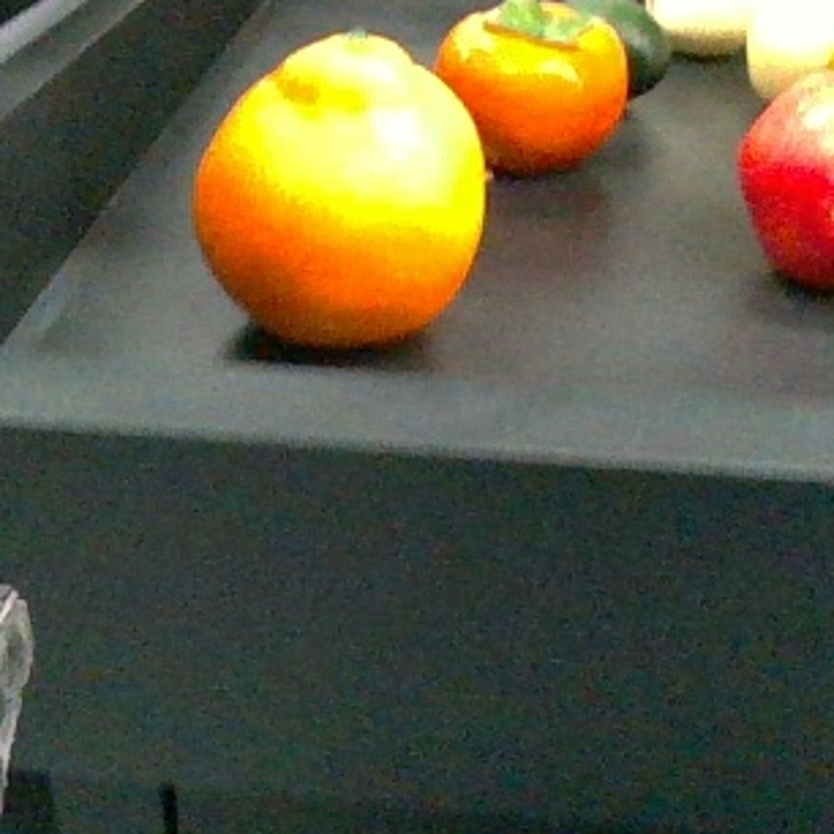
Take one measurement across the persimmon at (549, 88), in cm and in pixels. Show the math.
Actual span ≈ 7.4 cm
Edge pixels: (499, 3), (588, 153)
Span in pixels = sqrt((588 - 499)^2 + (153 - 3)^2) = 174 px
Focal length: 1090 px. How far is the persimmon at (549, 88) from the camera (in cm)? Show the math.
Distance = focal length * actual span / span in pixels = 1090 * 7.4 / 174 = 46.4 cm
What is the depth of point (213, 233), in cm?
31.1
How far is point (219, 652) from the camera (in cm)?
19.6
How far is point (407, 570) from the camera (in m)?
0.186
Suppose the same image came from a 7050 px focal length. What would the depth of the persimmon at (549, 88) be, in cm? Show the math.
Distance = focal length * actual span / span in pixels = 7050 * 7.4 / 174 = 299.8 cm
